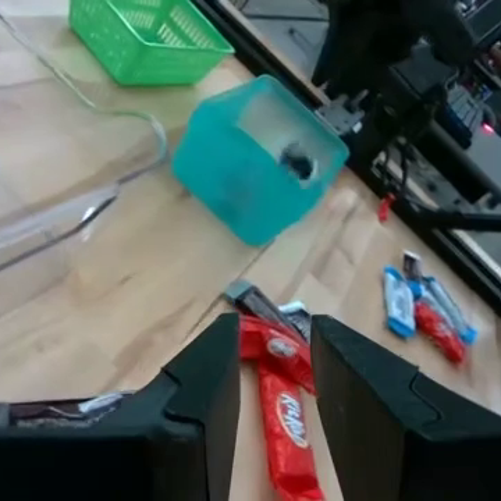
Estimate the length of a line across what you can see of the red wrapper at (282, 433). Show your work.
True size: about 2.5 cm
Opposite edges: (266, 437), (304, 429)
Size in the image = sqrt((304 - 266)^2 + (437 - 429)^2) = 39 px
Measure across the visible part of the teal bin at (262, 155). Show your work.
True size: about 11.9 cm
Opposite edges: (202, 103), (311, 208)
Size in the image = sqrt((311 - 202)^2 + (208 - 103)^2) = 151 px
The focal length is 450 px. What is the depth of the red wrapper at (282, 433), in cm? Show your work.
Depth = focal length * true size / size in the image = 450 * 2.5 / 39 = 28.8 cm
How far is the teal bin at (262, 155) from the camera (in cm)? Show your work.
Depth = focal length * true size / size in the image = 450 * 11.9 / 151 = 35.5 cm
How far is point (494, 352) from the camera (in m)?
0.565
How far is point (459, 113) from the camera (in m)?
0.963
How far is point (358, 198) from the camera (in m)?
0.605
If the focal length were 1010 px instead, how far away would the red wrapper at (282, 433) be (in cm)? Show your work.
Depth = focal length * true size / size in the image = 1010 * 2.5 / 39 = 64.7 cm
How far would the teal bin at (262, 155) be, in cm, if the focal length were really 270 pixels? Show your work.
Depth = focal length * true size / size in the image = 270 * 11.9 / 151 = 21.3 cm
